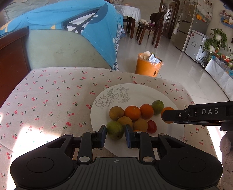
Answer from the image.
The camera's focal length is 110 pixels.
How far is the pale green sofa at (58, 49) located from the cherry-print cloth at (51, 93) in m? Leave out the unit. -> 0.149
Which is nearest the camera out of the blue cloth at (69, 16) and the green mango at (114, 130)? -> green mango
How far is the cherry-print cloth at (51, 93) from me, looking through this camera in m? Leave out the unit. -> 0.246
